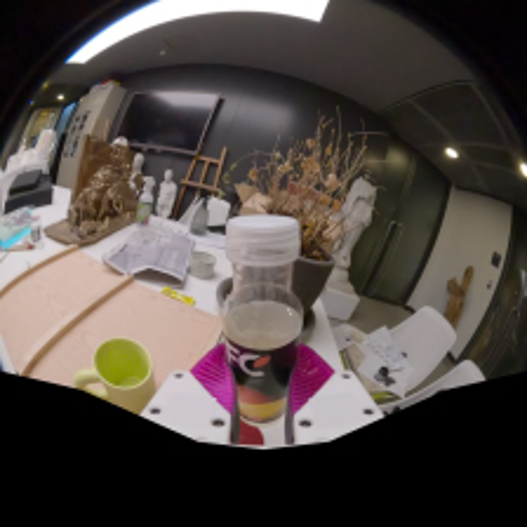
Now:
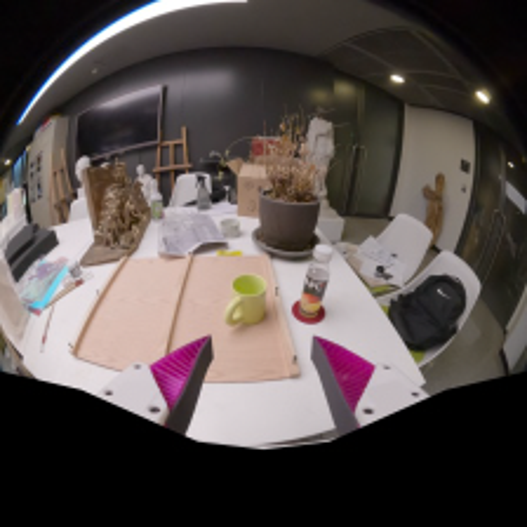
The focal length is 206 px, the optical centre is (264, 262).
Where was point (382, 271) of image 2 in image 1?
[385, 374]
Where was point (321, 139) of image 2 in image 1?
[360, 204]
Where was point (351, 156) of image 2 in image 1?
[386, 232]
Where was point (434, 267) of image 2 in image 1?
[448, 378]
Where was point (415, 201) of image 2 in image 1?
[437, 293]
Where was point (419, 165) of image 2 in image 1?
[451, 256]
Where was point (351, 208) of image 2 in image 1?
[370, 288]
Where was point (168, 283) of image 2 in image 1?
[82, 296]
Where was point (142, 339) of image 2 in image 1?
[24, 337]
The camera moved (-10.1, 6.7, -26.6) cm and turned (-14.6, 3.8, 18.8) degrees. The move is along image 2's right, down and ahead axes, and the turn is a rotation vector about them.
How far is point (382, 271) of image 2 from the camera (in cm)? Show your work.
Same point in image 1: (385, 374)
Lens distortion: too large to triangulate
Estimated depth ~ 111.2 cm
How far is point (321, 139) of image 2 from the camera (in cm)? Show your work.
Same point in image 1: (360, 204)
Lens distortion: too large to triangulate
Estimated depth ~ 201.6 cm
